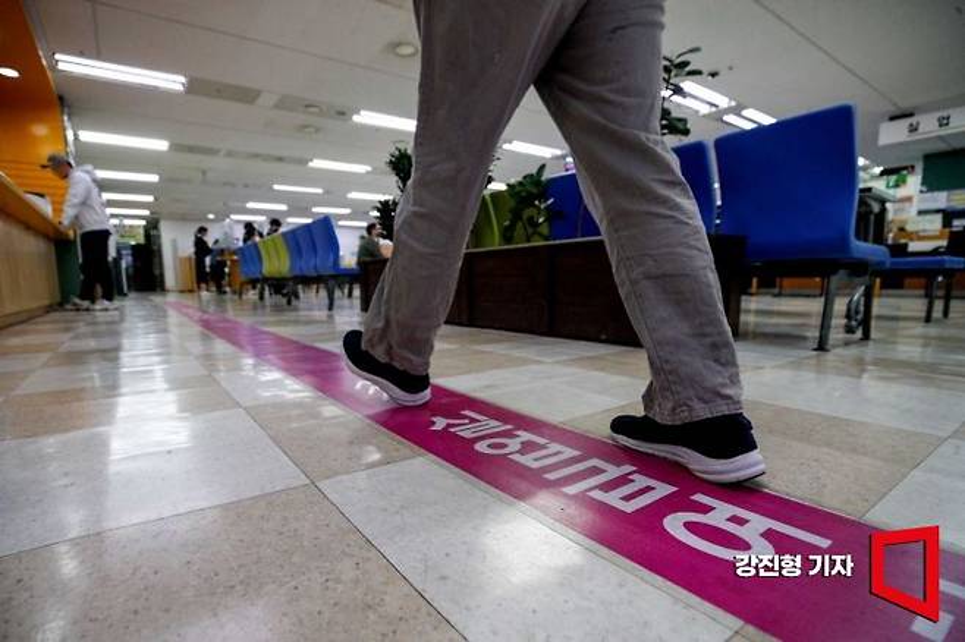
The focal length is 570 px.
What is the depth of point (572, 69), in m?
1.087
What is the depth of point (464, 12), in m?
1.012
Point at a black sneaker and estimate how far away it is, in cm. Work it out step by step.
Pixel: (697, 444)
Opposite edges: (610, 427), (763, 458)
Apparent size = √((763 - 610)² + (458 - 427)²) = 156 px
Real size ≈ 27.7 cm
Depth = focal length × real size / apparent size = 570 × 27.7 / 156 = 101.2 cm
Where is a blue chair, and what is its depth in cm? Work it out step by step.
Pixel: (800, 203)
Opposite edges: (767, 126), (864, 337)
Apparent size = √((864 - 767)² + (337 - 126)²) = 232 px
Real size ≈ 93.2 cm
Depth = focal length × real size / apparent size = 570 × 93.2 / 232 = 229.0 cm
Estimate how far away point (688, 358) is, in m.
1.019
